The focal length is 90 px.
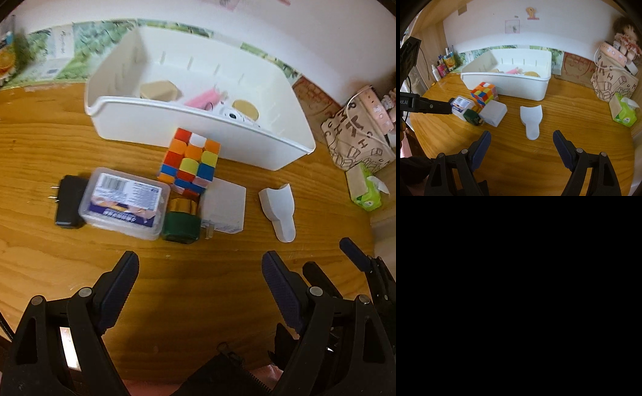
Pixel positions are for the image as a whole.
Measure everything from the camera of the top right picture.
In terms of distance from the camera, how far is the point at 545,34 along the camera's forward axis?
29.5 centimetres

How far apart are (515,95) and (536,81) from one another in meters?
0.09

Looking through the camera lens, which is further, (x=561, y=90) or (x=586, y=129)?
(x=561, y=90)

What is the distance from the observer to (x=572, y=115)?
23.9 cm

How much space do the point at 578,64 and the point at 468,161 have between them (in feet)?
1.57

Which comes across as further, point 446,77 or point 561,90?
point 446,77

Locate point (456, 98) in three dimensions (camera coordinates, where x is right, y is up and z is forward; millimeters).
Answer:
(-222, 30, 257)

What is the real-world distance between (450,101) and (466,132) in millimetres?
138

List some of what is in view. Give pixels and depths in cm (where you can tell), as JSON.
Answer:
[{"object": "colour cube", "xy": [484, 94], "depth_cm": 22.5}, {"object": "green tissue pack", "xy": [623, 111]}, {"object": "doll", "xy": [627, 40]}, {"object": "clear labelled box", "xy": [460, 105]}, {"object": "printed canvas bag", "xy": [611, 81]}, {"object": "white scoop", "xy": [531, 120], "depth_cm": 21.1}]

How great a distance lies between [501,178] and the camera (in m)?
0.14

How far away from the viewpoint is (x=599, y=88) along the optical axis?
269 millimetres

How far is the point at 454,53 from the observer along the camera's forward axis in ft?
1.54

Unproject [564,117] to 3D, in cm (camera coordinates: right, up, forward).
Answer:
(11.4, -2.9, 23.7)

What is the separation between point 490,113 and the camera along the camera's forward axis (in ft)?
0.70

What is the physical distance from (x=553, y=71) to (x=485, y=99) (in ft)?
1.03

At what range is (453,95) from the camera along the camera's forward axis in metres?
0.32

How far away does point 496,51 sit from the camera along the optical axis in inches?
16.01

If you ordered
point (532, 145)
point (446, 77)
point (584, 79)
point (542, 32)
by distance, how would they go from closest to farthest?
point (532, 145) → point (542, 32) → point (584, 79) → point (446, 77)
